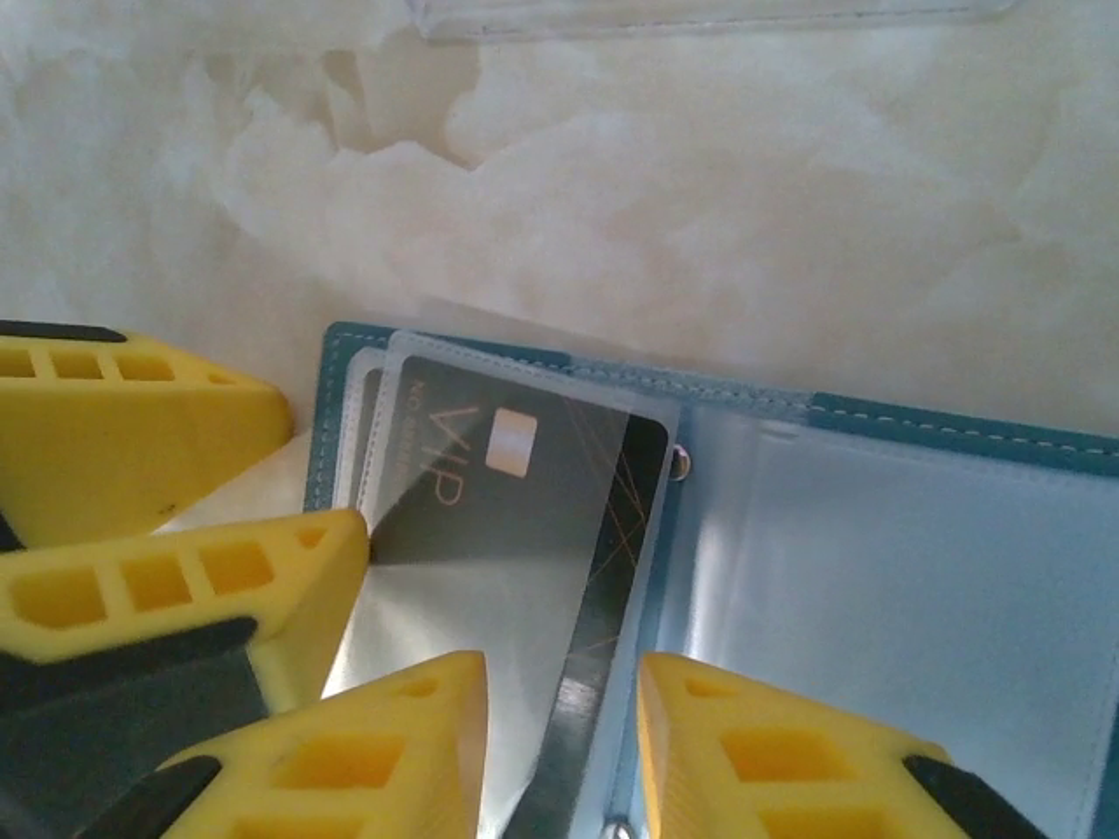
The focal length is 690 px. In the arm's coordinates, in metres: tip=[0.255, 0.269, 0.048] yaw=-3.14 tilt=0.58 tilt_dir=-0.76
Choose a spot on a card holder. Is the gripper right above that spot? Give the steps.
Card holder: at (906, 567)
Going straight down, the gripper lands at: (632, 621)
Gap right in the image ≈ 0.042 m
Gap up in the image ≈ 0.013 m
Image right, in the arm's axes = (cos(yaw), sin(yaw)) = (cos(-3.14), sin(-3.14)) = (-1.000, -0.002)
Image up, in the arm's axes = (-sin(yaw), cos(yaw)) = (0.002, -1.000)
Move = gap right × image right + gap up × image up = 0.042 × (-1.000, -0.002) + 0.013 × (0.002, -1.000) = (-0.042, -0.013) m
Goal = tip + move = (0.255, 0.269) + (-0.042, -0.013) = (0.213, 0.256) m
Length of the move = √((-0.042)² + (-0.013)²) = 0.044 m
Lined up (within 0.02 m)? 0.044 ≥ 0.02, so no
